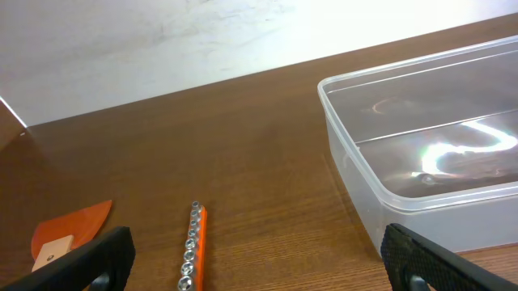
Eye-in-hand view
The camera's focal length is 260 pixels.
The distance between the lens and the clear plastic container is 32.5 centimetres.
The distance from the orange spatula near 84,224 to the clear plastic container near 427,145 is 45.1 centimetres.
